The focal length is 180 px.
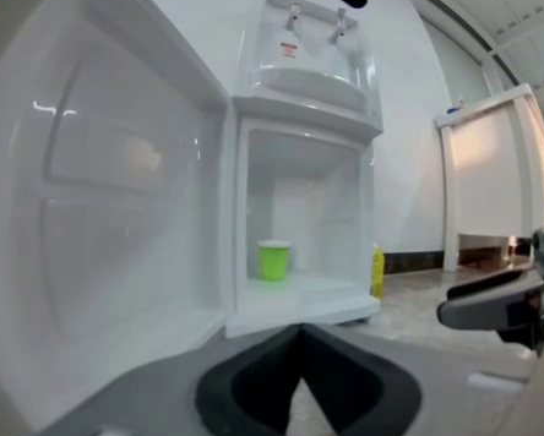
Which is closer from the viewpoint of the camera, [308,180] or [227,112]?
[227,112]

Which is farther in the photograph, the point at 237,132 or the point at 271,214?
the point at 271,214

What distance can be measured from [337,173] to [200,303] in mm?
395

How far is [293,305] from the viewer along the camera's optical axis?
301 millimetres

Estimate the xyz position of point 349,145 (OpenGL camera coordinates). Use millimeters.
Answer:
(155, 151, -346)

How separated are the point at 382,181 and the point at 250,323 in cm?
73.4

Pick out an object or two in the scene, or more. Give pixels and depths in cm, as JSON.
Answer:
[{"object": "cup", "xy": [273, 261], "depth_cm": 36.2}]

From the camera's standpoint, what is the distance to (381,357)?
0.178 feet

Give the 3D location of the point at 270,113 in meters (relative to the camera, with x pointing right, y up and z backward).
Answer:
(-0.006, 0.183, -0.304)

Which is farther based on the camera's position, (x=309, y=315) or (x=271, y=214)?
(x=271, y=214)

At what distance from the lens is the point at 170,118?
19.5cm

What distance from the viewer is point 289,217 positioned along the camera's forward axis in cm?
47.9

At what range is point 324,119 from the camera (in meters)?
0.313

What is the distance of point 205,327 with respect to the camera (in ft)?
0.668

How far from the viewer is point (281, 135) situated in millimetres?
327

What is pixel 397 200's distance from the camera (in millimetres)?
699

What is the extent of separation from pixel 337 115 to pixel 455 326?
1.127 feet

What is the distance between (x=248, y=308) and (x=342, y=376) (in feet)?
0.823
